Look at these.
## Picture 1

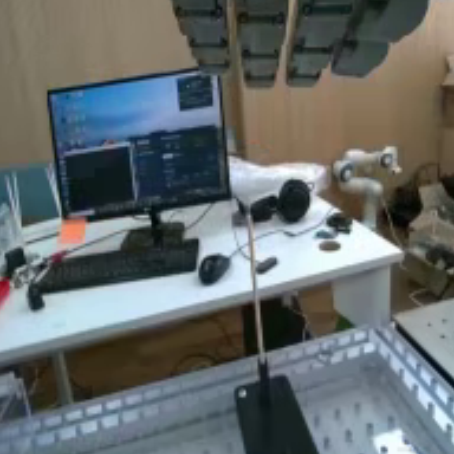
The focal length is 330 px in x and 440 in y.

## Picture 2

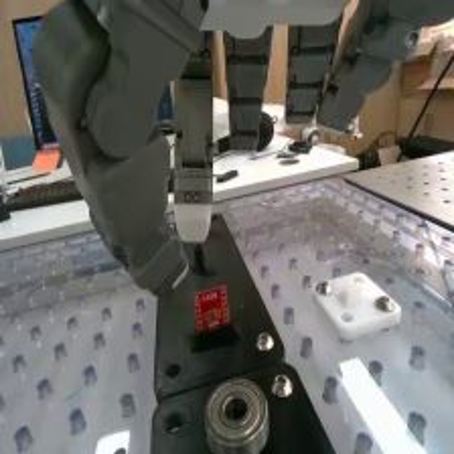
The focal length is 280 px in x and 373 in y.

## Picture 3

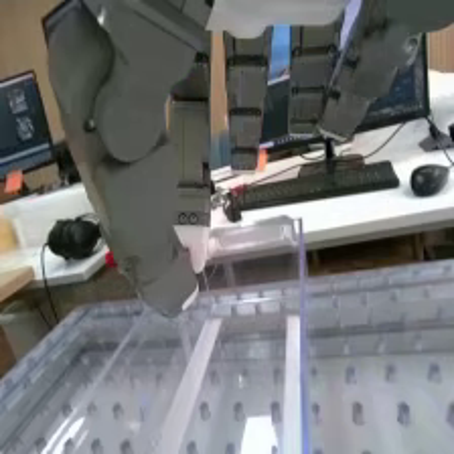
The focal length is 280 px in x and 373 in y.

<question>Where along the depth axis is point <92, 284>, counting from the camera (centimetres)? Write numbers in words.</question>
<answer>seventy-three centimetres</answer>
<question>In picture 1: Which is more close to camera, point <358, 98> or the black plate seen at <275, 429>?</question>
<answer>the black plate seen at <275, 429></answer>
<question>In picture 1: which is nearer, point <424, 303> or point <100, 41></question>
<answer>point <424, 303></answer>
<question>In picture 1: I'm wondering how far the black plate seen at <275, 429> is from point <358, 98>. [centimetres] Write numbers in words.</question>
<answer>two hundred seventy-two centimetres</answer>
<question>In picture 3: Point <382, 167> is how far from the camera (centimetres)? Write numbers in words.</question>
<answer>seventy-three centimetres</answer>
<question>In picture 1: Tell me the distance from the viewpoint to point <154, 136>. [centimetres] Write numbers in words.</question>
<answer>one hundred two centimetres</answer>
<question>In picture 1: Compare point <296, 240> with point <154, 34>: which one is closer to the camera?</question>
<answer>point <296, 240></answer>
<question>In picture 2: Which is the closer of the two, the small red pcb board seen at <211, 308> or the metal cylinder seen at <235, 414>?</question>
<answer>the metal cylinder</answer>
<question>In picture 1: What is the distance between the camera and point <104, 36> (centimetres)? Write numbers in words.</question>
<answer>two hundred thirty-nine centimetres</answer>
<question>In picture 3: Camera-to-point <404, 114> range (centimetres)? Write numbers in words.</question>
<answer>seventy-seven centimetres</answer>
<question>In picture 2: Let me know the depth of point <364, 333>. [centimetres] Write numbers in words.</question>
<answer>sixteen centimetres</answer>
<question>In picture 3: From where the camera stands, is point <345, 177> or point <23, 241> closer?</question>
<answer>point <345, 177></answer>
